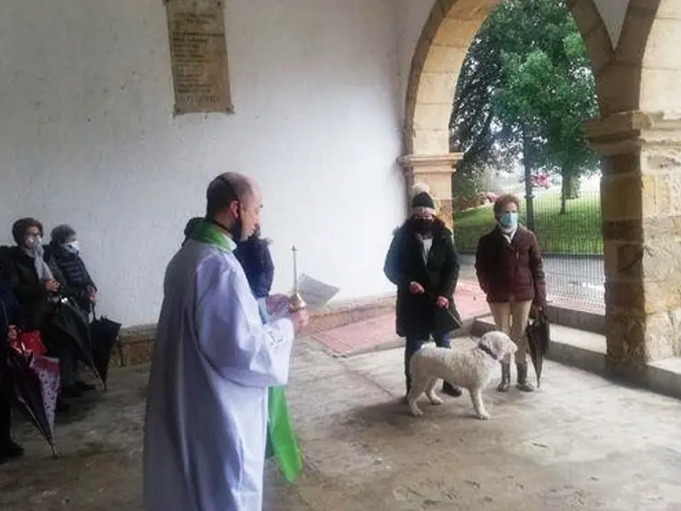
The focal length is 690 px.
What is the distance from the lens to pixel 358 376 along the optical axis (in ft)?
17.6

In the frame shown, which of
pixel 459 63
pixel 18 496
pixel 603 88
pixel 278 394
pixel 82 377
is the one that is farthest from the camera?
pixel 459 63

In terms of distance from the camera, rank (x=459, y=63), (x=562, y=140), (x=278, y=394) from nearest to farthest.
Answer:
(x=278, y=394) < (x=459, y=63) < (x=562, y=140)

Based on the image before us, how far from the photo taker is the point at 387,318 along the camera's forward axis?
702cm

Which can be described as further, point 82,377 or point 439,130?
point 439,130

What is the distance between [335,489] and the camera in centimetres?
331

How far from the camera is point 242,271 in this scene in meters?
2.16

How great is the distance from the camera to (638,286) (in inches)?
176

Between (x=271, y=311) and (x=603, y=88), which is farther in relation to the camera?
(x=603, y=88)

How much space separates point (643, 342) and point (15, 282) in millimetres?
4254

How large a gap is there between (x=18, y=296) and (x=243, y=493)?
3395mm

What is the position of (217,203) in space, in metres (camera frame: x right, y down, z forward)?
(-0.37, -0.16, 2.11)

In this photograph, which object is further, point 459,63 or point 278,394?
point 459,63

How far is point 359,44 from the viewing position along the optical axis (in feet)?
23.5

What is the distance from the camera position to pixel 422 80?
276 inches

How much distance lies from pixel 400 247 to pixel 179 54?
3.21 meters

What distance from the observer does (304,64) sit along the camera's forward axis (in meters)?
6.91

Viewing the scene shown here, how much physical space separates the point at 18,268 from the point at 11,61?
6.77ft

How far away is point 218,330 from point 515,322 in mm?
3070

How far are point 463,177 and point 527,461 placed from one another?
34.3 ft

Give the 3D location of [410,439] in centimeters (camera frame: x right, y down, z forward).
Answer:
(39, 103, 389)

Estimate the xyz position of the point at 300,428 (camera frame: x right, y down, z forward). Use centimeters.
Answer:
(-24, 106, 426)

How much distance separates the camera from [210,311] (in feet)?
6.59
